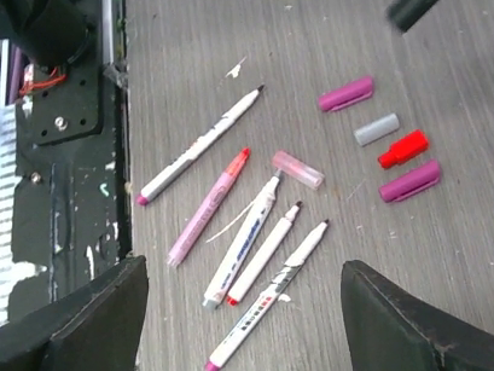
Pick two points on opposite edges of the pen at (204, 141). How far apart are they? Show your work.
Real size ~ 13.4 cm
Opposite edges: (137, 203), (262, 89)
Size in pixels = sqrt((262 - 137)**2 + (203 - 89)**2) = 169 px
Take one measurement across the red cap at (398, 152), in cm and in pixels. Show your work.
Real size ~ 3.4 cm
Opposite edges: (381, 163), (425, 137)
Size in pixels = sqrt((425 - 381)**2 + (163 - 137)**2) = 51 px
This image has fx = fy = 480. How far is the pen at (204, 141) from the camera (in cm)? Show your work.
Distance from the camera = focal length * real size / size in pixels = 480 * 13.4 / 169 = 38.1 cm
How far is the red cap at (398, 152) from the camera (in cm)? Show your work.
Distance from the camera = focal length * real size / size in pixels = 480 * 3.4 / 51 = 32.0 cm
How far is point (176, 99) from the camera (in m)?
0.40
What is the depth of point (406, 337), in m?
0.09
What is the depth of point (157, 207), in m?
0.38
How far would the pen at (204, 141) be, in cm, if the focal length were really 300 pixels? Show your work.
Distance from the camera = focal length * real size / size in pixels = 300 * 13.4 / 169 = 23.8 cm
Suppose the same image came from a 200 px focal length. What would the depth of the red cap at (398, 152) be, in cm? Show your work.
Distance from the camera = focal length * real size / size in pixels = 200 * 3.4 / 51 = 13.3 cm
